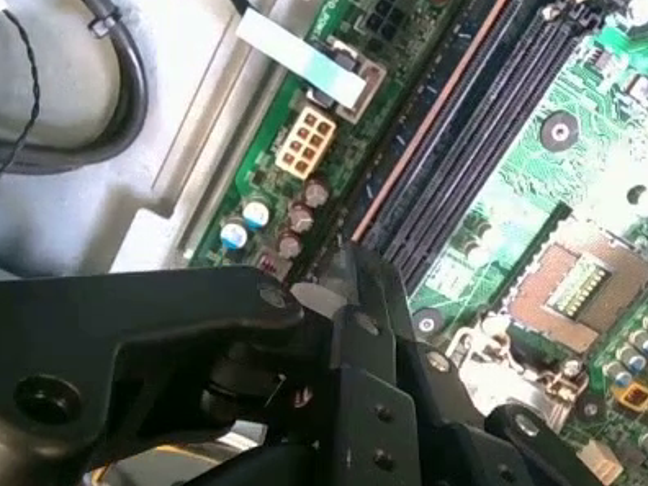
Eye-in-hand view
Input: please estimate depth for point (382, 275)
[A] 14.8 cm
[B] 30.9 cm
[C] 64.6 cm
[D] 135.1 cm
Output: A
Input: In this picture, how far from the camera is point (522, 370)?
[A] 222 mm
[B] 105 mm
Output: A
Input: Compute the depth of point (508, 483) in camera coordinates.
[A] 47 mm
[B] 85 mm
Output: B
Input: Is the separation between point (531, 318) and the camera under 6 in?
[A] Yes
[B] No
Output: B
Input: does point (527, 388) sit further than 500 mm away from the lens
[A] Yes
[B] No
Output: B
